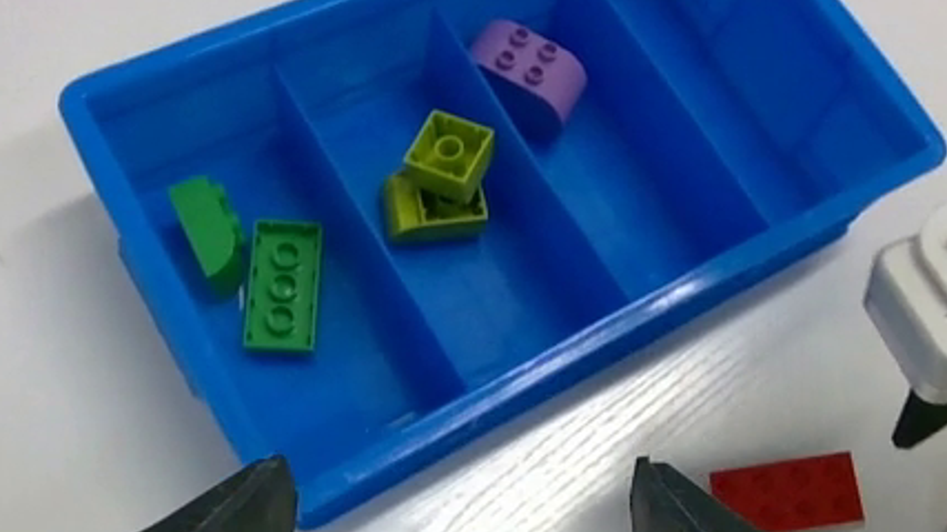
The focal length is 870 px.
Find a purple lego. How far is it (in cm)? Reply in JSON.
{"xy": [537, 76], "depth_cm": 42.7}
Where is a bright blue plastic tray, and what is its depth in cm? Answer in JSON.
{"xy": [739, 125], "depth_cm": 48.8}
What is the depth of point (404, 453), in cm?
31.7
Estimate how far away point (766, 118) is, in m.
0.484
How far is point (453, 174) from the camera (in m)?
0.406
